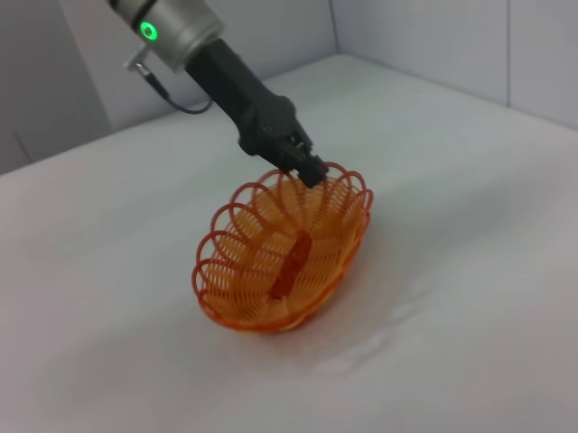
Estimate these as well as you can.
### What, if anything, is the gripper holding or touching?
The gripper appears to be touching the rim of the orange basket.

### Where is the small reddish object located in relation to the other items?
The reddish object is inside the orange basket.

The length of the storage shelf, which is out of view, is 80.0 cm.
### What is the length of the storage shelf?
The length of the storage shelf is 80.0 cm.

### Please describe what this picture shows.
The picture shows an orange woven basket with a looped rim and a reddish object inside it, on a white surface, with a black and grey robotic arm reaching to its edge.

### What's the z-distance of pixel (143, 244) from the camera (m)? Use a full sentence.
In camera coordinates, pixel (143, 244) has a depth of 0.615 m.

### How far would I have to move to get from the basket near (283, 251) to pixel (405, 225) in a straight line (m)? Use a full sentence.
The straight-line distance between the basket near (283, 251) and pixel (405, 225) is 0.121 m.

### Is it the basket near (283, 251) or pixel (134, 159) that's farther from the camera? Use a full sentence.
Between pixel (134, 159) and the basket near (283, 251), the one that lies farther from the camera is pixel (134, 159).

